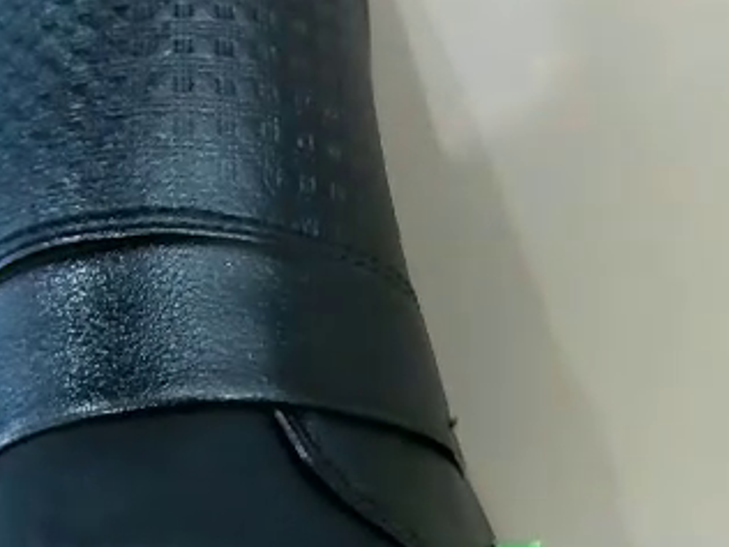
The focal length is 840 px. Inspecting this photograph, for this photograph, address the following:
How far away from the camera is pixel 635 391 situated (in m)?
0.175

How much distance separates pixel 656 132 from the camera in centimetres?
15.8

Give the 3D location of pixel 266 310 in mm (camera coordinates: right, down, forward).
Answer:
(-13, 5, 106)

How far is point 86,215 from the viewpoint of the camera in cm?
10.8

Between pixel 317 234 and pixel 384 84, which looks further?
pixel 384 84

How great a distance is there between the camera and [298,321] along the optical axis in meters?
0.107

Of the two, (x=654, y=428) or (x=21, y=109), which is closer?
(x=21, y=109)

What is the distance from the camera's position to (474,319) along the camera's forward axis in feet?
0.580

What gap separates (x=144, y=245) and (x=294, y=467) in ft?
0.113

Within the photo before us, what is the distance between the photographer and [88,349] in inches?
3.97

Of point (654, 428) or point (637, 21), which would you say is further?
point (654, 428)

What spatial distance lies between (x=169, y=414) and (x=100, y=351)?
0.012 meters

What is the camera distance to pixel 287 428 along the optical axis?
0.101 meters

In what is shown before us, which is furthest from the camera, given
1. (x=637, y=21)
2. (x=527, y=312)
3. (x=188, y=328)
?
(x=527, y=312)

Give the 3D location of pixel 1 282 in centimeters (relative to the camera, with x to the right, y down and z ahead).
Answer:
(-5.1, 0.0, 10.9)

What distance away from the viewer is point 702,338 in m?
0.169

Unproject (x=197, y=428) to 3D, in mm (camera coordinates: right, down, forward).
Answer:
(-20, 18, 98)

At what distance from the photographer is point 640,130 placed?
0.158m

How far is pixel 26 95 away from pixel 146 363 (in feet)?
0.155

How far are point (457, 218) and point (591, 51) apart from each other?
43 millimetres

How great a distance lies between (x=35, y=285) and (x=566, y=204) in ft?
0.342

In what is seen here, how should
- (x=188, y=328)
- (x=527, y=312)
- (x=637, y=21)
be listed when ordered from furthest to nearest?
(x=527, y=312)
(x=637, y=21)
(x=188, y=328)

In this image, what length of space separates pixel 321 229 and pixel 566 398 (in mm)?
87
